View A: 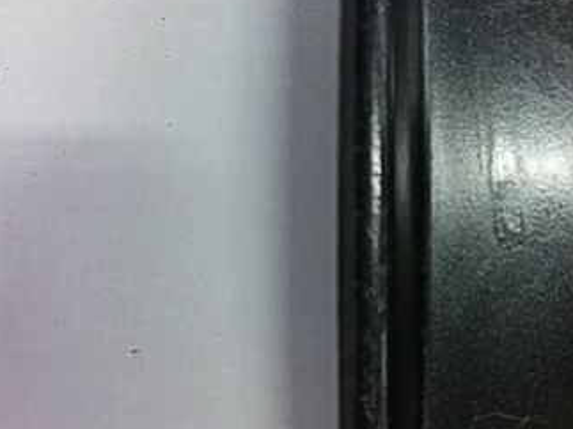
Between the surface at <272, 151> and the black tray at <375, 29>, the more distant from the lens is the surface at <272, 151>.
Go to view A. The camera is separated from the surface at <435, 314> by 0.10 m.
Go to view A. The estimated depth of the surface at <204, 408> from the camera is 0.10 m.
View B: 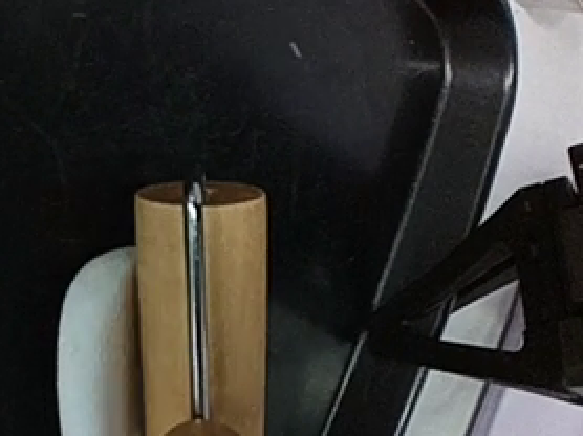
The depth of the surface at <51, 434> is 0.17 m.
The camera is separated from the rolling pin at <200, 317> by 0.15 m.
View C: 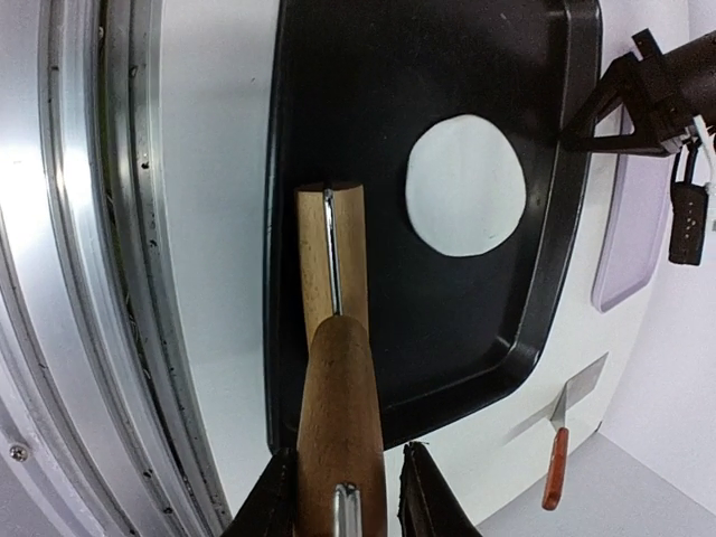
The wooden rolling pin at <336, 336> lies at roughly 0.14 m from the camera.
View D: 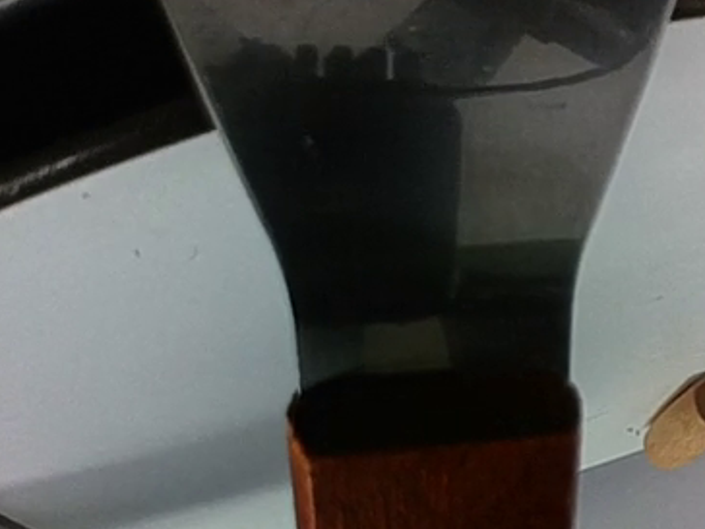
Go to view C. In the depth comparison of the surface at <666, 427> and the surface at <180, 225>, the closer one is the surface at <180, 225>.
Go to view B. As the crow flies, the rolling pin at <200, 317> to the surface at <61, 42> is 0.07 m.
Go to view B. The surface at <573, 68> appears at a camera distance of 0.37 m.
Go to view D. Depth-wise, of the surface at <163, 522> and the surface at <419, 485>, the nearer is the surface at <419, 485>.
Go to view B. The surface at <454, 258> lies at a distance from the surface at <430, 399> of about 0.10 m.
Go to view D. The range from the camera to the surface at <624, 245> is 0.17 m.
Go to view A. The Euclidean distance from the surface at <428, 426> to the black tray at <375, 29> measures 0.07 m.
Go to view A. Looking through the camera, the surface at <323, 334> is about 0.10 m away.
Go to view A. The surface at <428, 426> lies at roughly 0.10 m from the camera.
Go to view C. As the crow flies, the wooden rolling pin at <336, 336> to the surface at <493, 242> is 0.16 m.
